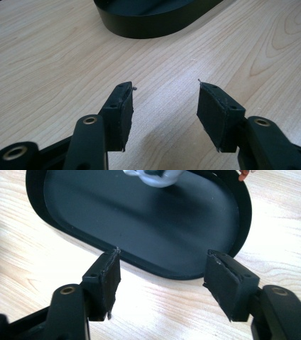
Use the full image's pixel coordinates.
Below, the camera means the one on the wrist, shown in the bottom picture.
Tell which is farther away: the spot at (8, 231) or the spot at (278, 273). -> the spot at (8, 231)
Give me the range from the camera to the black oval tray located at (142, 229). Report lengths in centimetres. -> 20.9 cm
what is distance of the spot at (295, 259) to the camera
Report lengths in centimetres. -> 18.3 cm
closer to camera: the spot at (209, 323) or the spot at (244, 286)? -> the spot at (244, 286)
Compute the depth of the spot at (221, 212) in camera coordinates. Report lengths in centimetres. -> 19.6 cm
Could you tell me how far apart the spot at (221, 212) and the black oval tray located at (142, 229) really are? Report lengths in centimetres. -> 10.4 cm
